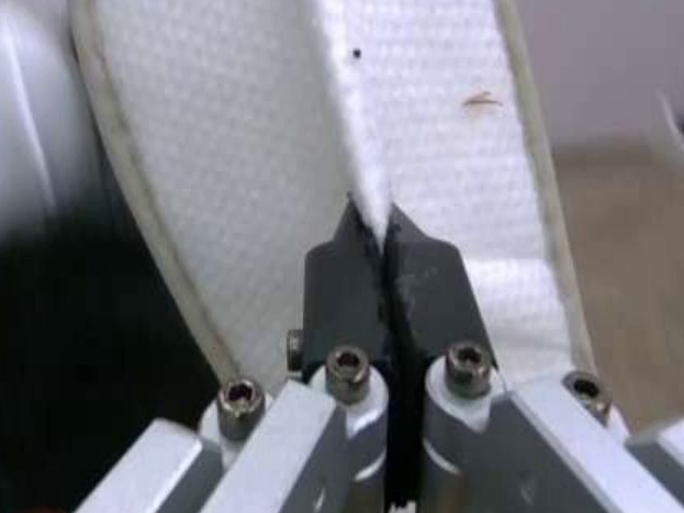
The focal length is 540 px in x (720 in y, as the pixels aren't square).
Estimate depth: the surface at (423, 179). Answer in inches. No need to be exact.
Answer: approximately 7 inches
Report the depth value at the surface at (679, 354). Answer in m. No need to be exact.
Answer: approximately 0.89 meters
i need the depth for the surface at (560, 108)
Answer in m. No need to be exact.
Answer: approximately 1.35 meters
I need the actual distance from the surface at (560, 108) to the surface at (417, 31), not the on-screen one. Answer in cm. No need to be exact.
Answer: approximately 131 centimeters
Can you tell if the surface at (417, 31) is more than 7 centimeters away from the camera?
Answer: yes
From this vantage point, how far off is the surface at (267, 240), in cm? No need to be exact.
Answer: approximately 17 centimeters
